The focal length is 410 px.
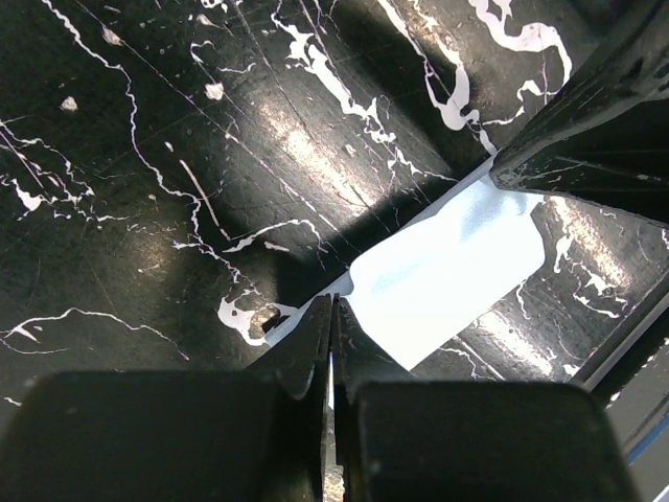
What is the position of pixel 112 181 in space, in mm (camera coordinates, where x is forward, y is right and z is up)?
(150, -83, 27)

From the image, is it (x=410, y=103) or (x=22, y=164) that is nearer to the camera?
(x=22, y=164)

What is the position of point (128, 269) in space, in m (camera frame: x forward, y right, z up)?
(0.160, -0.082, -0.006)

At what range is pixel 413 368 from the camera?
0.084 metres

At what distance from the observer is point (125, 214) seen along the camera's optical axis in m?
0.154

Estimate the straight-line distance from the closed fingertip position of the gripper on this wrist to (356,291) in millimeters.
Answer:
35

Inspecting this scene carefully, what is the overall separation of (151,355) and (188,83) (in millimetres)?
112

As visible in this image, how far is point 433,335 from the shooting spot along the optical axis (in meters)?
0.207

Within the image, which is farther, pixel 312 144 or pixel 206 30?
pixel 312 144

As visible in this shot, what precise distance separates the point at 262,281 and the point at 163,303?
0.042 m

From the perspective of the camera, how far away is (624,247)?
232 millimetres

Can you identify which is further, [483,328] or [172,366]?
[483,328]

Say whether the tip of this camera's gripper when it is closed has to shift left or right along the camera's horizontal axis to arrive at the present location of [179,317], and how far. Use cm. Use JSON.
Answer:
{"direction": "left", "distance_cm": 6.4}

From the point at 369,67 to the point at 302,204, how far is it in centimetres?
6.1

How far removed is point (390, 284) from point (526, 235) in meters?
0.077

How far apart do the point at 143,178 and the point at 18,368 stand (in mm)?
91

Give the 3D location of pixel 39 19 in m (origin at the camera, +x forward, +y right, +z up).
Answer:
(0.130, -0.095, 0.076)

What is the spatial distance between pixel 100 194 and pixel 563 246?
223mm

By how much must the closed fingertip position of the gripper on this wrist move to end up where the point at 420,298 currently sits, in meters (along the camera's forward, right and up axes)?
(0.045, 0.042, -0.002)

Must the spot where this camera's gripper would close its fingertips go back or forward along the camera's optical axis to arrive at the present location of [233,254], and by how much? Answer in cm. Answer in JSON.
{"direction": "forward", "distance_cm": 2.1}

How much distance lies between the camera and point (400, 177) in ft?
0.594

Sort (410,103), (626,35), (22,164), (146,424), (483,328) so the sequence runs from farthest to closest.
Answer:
(483,328), (410,103), (22,164), (626,35), (146,424)

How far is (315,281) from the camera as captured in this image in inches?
7.27

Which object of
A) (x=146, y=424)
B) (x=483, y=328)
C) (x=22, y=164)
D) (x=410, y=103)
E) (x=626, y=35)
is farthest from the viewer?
(x=483, y=328)

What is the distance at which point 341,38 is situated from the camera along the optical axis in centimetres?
15.7

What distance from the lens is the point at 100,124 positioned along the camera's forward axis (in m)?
0.143

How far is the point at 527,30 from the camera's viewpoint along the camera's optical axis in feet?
0.580
